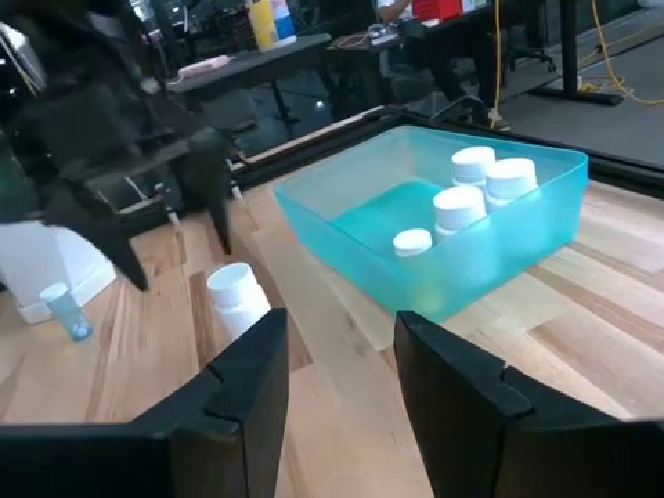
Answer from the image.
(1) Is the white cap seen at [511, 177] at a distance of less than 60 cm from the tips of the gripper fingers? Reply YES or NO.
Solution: YES
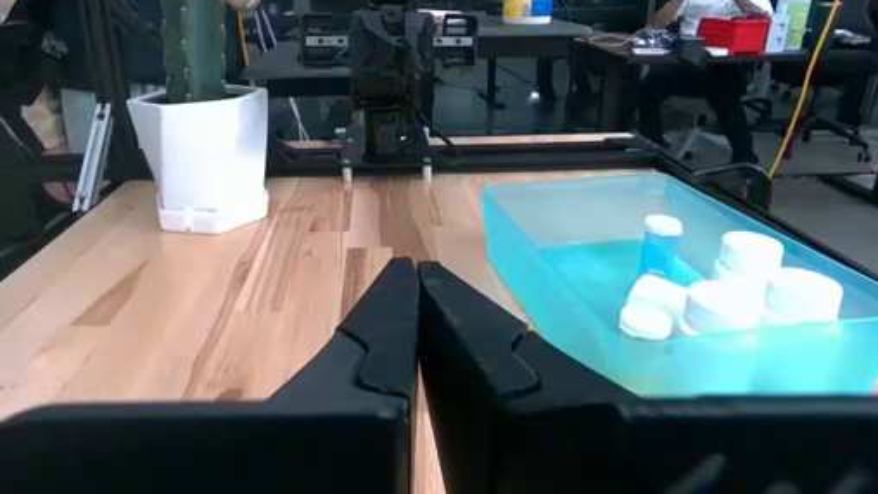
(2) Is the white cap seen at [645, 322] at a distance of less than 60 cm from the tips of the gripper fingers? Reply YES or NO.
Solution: YES
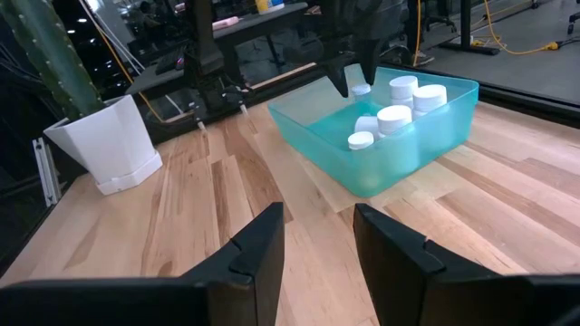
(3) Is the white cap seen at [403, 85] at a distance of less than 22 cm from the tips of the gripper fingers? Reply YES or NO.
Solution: NO
